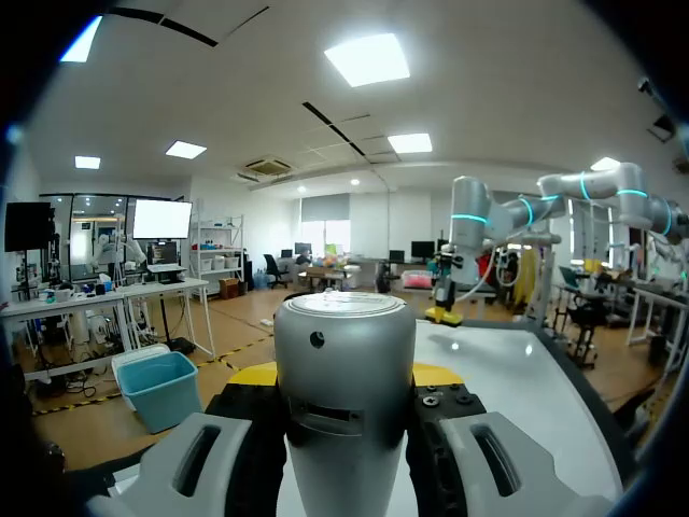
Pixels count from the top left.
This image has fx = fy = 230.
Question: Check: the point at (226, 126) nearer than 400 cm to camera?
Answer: yes

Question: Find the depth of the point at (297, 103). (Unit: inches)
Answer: Approximately 79.2 in.

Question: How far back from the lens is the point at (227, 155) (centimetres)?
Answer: It's roughly 317.1 cm from the lens.

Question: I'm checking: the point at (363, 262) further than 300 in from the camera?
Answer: no

